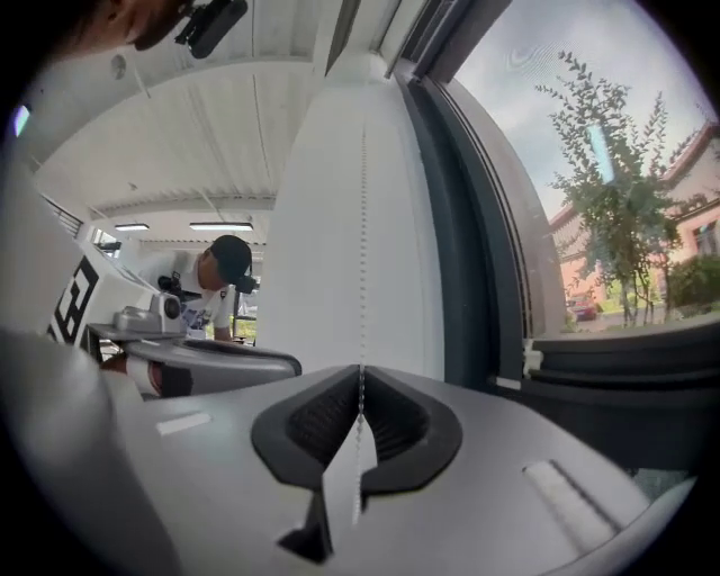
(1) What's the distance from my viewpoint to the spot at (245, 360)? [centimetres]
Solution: 7.9 cm
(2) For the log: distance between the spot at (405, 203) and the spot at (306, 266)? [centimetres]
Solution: 17.3 cm
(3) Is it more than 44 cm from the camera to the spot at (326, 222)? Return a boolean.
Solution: False
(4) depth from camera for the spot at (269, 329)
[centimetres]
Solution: 15.5 cm
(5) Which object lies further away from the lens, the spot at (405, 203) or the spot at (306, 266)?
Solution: The spot at (405, 203)
